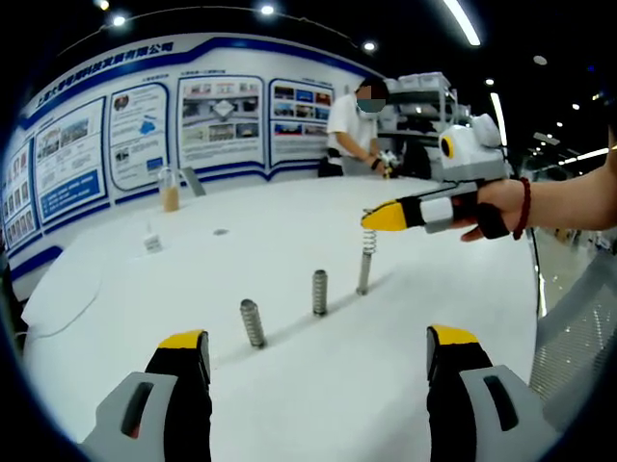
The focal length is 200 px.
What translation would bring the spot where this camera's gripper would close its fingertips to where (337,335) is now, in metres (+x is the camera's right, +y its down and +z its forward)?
(0.022, 0.045, 0.079)

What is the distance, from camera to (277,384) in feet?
0.46

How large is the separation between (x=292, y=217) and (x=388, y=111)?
8.957 ft

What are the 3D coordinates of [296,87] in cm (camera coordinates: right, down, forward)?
(-21.0, -181.6, 200.5)

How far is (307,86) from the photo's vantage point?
6.792ft

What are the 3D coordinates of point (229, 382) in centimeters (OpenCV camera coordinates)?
(-7.4, 13.0, 13.6)

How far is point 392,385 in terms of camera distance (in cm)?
13.3

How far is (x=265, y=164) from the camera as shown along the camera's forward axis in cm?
219.5

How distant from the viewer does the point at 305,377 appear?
5.82 inches

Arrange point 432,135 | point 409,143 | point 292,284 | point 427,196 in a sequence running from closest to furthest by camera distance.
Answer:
point 427,196
point 292,284
point 432,135
point 409,143

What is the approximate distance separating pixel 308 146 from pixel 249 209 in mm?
2084

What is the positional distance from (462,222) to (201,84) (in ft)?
7.67

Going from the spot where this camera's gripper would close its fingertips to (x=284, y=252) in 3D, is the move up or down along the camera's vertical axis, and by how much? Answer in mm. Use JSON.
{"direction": "up", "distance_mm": 29}

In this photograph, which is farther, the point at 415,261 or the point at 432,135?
the point at 432,135

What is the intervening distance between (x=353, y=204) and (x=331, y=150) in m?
1.05

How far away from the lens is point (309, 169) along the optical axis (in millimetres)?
2578

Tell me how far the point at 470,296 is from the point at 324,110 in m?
2.76

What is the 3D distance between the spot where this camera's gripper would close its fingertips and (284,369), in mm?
80

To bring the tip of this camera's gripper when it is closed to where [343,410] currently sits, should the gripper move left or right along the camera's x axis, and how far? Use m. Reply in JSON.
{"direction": "right", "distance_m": 0.020}

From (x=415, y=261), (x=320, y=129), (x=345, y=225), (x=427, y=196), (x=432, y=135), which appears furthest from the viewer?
(x=320, y=129)

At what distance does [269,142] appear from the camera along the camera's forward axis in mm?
2120

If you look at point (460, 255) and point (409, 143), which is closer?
point (460, 255)

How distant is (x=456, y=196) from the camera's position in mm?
165

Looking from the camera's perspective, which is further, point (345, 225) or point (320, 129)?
point (320, 129)

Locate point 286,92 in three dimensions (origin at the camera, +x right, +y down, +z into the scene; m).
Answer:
(-0.318, -1.695, 1.975)

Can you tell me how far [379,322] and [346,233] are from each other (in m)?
0.26

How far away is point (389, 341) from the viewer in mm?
181
